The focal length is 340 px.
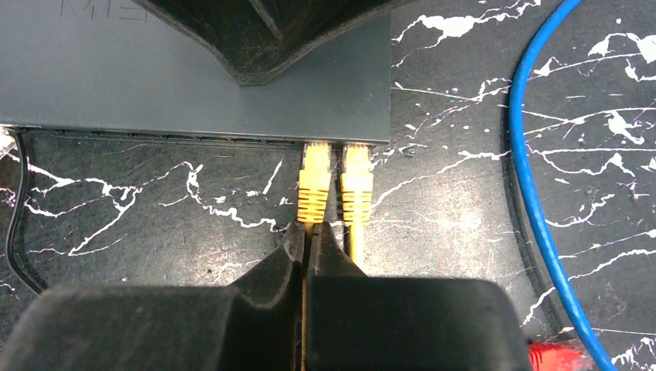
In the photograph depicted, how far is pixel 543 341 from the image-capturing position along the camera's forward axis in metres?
0.155

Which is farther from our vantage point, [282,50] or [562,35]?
[562,35]

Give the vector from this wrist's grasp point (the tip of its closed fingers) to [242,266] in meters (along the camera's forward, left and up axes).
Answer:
(0.001, 0.031, -0.017)

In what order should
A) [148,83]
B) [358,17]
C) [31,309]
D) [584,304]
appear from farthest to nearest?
[584,304] → [148,83] → [358,17] → [31,309]

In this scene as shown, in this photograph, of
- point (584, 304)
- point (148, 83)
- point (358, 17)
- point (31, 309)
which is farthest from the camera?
point (584, 304)

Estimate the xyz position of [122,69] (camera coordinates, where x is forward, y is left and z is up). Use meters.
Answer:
(0.131, 0.081, 0.047)

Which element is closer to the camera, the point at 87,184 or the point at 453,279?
the point at 453,279

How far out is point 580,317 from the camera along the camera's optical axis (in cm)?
14.4

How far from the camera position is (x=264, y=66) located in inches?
4.52

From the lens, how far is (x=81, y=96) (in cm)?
12.9

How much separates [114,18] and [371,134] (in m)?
0.113

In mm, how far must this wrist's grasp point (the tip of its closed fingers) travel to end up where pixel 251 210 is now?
29

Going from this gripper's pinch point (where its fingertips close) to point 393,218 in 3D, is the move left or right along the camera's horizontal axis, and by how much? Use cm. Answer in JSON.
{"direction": "right", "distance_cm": 3.8}

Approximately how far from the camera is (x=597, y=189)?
0.540 ft

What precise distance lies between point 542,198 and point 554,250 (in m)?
0.027

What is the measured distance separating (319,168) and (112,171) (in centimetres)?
9.5

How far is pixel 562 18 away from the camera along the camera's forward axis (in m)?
0.168

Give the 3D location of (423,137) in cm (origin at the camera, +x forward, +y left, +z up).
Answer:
(16.2, -4.6, 2.5)

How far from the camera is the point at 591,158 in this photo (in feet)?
0.544

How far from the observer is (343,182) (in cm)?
14.6

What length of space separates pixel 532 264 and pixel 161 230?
173 mm

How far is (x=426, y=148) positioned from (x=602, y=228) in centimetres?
9.5

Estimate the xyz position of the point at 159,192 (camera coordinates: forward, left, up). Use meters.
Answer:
(0.151, 0.077, -0.002)

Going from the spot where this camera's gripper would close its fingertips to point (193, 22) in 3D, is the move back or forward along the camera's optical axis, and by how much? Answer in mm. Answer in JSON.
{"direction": "back", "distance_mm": 60}

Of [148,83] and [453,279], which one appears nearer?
[453,279]

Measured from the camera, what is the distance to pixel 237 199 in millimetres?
153
